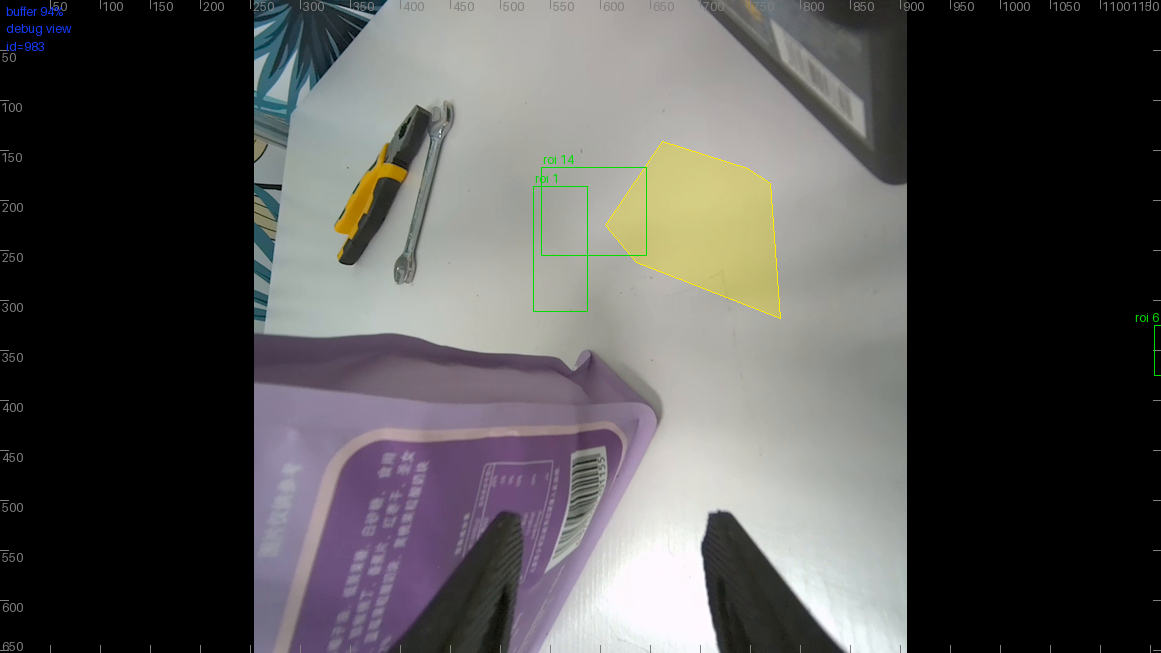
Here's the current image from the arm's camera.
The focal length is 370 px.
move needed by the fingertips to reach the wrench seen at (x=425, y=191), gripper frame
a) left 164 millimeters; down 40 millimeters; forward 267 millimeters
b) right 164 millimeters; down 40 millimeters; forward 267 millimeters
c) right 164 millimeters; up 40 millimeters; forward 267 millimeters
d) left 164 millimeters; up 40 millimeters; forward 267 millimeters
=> d) left 164 millimeters; up 40 millimeters; forward 267 millimeters
